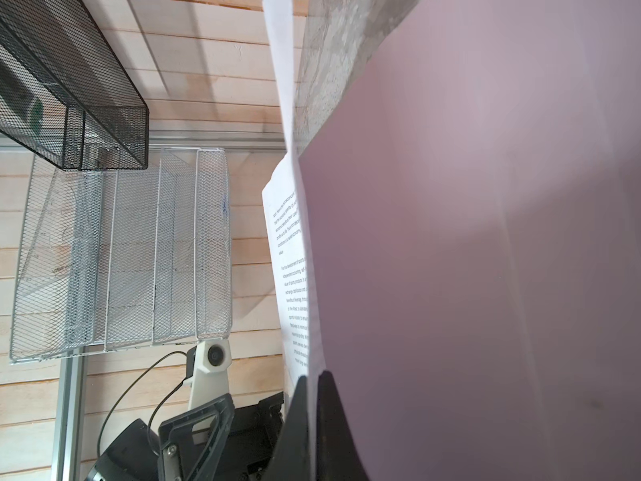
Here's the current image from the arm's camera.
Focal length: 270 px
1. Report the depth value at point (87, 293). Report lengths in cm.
48.9 centimeters
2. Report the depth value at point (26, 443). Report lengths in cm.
47.1 centimeters
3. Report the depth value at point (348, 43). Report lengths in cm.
18.1 centimeters
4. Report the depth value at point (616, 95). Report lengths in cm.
4.8 centimeters
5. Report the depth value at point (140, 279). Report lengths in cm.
51.7 centimeters
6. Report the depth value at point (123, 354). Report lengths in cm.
52.2 centimeters
